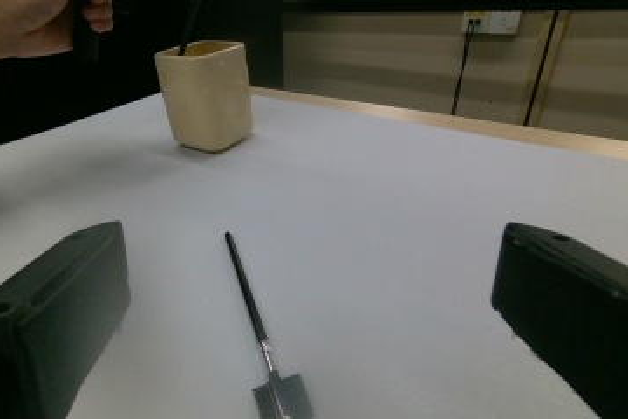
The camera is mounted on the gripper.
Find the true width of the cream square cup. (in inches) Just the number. 4
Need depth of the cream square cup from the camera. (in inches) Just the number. 16
